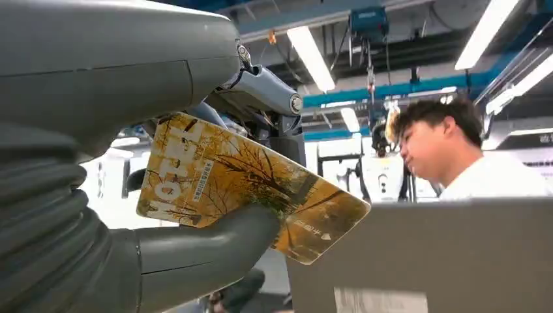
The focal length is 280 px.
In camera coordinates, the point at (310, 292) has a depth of 24.3 centimetres.
